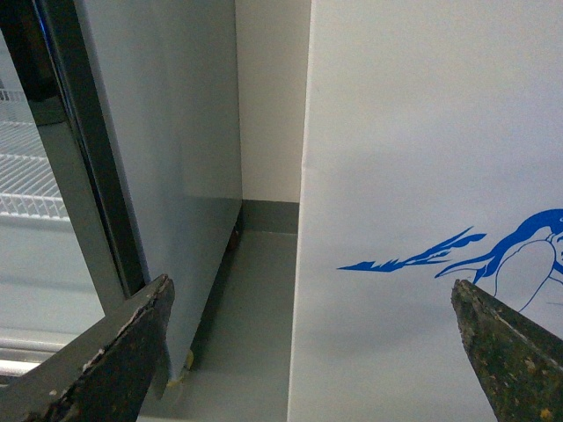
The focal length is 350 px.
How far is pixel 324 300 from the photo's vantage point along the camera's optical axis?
32.6 cm

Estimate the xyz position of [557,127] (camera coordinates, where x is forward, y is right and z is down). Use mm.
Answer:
(229, 182, -59)

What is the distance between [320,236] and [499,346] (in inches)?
8.27

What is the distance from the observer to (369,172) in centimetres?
25.5

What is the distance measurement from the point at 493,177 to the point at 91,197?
326 millimetres

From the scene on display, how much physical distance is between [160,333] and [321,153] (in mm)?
184

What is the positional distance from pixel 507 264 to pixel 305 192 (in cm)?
18.0

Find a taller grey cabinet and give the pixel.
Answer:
[168, 132]

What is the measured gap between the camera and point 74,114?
0.892 ft

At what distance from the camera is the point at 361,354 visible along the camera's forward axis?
14.31 inches

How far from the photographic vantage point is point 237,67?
2.508ft

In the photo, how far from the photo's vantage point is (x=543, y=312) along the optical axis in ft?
1.028

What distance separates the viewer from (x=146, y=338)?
84 mm

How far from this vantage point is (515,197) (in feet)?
0.842

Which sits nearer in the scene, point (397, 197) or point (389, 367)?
point (397, 197)

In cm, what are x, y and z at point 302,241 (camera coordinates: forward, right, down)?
(29.1, 1.7, 2.1)
